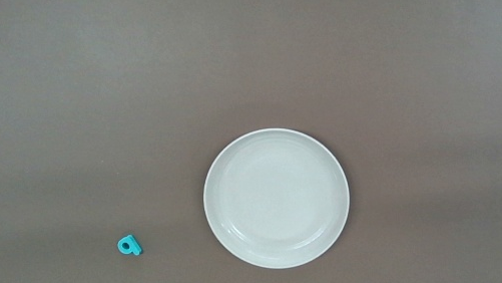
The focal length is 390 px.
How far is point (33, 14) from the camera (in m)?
0.512
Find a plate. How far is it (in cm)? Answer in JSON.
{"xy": [276, 192], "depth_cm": 54.7}
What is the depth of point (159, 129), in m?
0.539
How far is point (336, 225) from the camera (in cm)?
54.1
